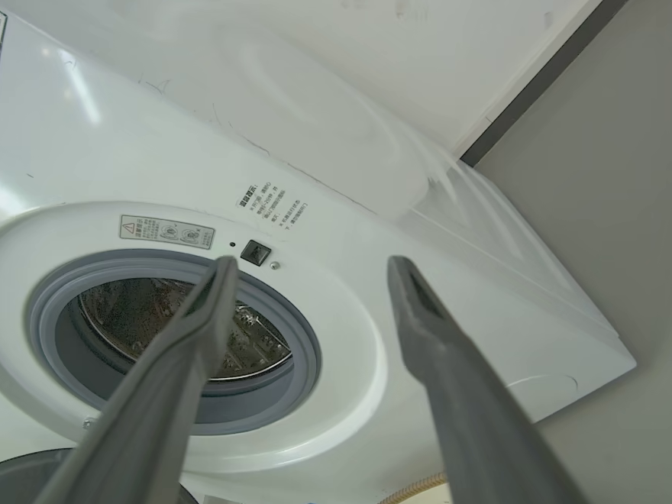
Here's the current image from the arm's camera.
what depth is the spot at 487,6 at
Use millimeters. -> roughly 728 millimeters
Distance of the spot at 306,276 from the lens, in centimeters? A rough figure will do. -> roughly 36 centimeters
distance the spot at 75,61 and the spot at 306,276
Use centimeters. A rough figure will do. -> roughly 24 centimeters
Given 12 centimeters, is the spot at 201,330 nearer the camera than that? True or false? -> true
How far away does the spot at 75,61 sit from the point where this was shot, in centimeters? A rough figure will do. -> roughly 22 centimeters
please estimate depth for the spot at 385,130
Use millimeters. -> roughly 598 millimeters
